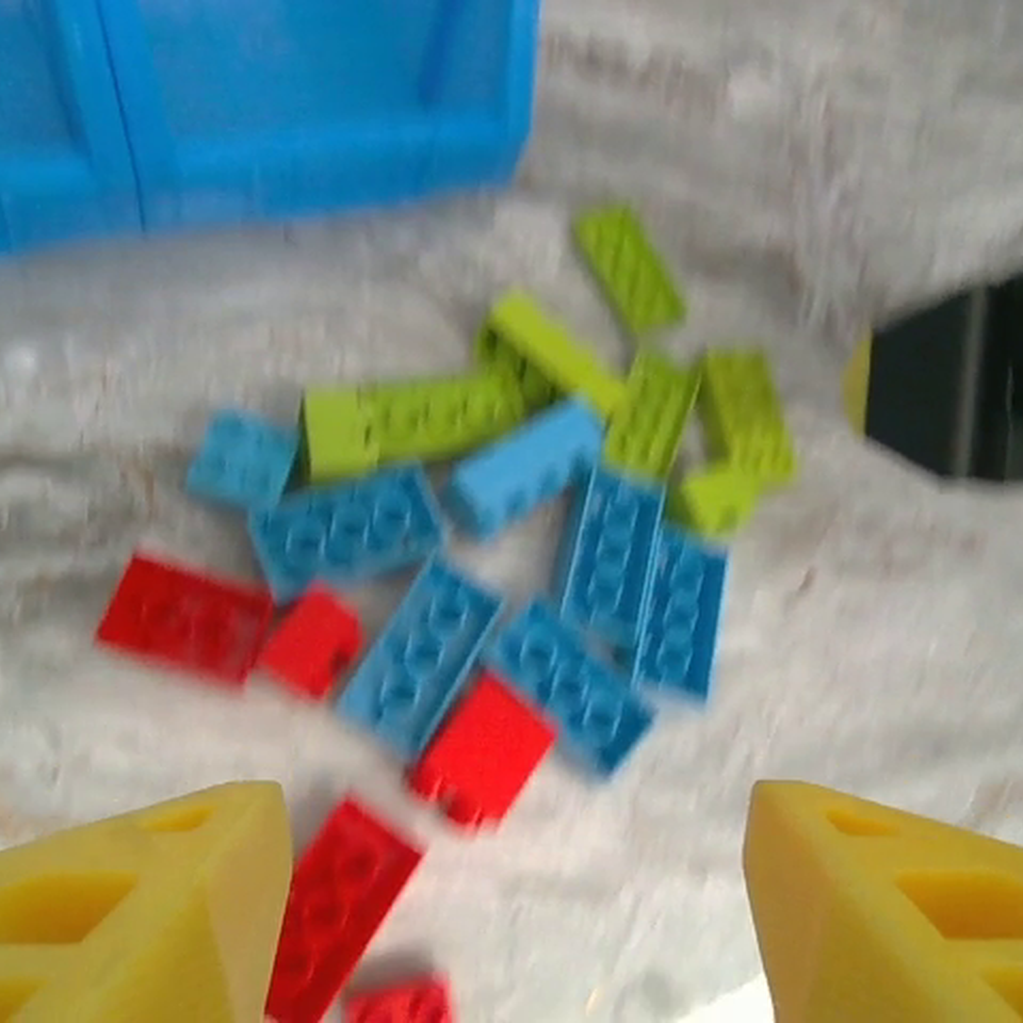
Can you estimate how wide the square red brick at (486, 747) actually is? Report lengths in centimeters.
Probably around 3.3 centimeters.

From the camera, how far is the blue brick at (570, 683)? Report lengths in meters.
That's 0.299 meters.

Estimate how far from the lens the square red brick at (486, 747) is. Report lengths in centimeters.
It's 27.1 centimeters away.

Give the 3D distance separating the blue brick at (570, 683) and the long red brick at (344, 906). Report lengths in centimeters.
roughly 10.4 centimeters

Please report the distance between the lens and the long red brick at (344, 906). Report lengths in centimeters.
It's about 25.1 centimeters away.

